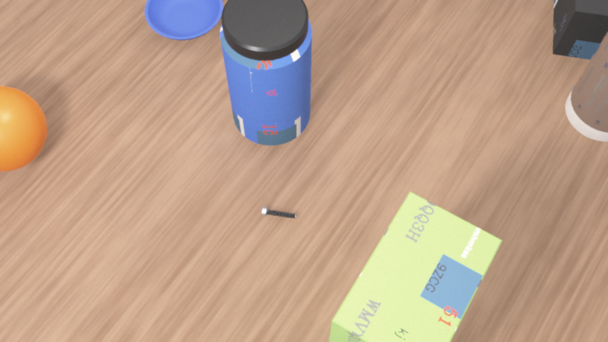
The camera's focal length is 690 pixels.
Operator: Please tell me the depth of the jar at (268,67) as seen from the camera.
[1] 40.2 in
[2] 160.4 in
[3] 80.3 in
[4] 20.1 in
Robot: 4
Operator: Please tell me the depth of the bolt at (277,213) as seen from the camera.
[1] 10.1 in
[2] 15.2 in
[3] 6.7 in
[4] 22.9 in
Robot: 4
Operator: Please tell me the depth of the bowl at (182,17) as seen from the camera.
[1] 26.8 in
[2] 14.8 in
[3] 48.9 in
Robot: 1
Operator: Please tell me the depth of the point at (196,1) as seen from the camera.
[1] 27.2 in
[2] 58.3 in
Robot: 1
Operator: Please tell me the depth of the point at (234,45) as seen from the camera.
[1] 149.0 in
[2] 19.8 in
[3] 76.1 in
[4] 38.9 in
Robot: 2
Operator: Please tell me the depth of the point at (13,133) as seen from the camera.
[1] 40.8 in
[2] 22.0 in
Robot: 2
